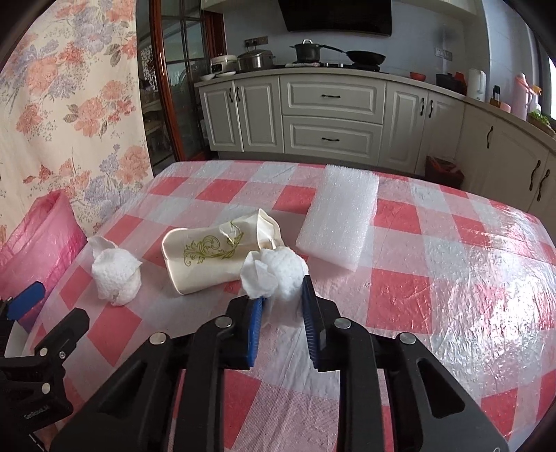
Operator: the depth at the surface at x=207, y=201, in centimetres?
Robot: Depth: 27.0 centimetres.
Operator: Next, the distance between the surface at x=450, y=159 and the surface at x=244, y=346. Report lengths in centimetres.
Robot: Just about 170.2 centimetres.
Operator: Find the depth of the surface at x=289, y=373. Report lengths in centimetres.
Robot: The depth is 11.6 centimetres.
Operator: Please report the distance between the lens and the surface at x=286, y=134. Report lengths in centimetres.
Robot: Depth: 154.3 centimetres.
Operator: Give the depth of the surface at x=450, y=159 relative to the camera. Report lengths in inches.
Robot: 43.6 inches, roughly.
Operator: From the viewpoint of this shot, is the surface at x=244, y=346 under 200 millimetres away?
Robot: Yes.
